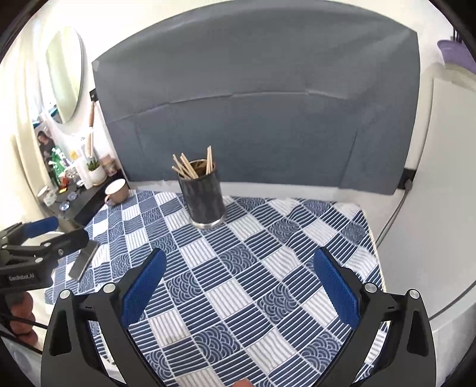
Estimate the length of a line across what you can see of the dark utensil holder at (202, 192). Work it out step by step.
Actual size ≈ 19.2 cm
Opposite edges: (194, 160), (209, 227)
Size in pixels = √((209 − 194)² + (227 − 160)²) = 69 px
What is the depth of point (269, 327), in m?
0.282
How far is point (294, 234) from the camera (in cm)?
45.4
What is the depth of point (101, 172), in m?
0.664
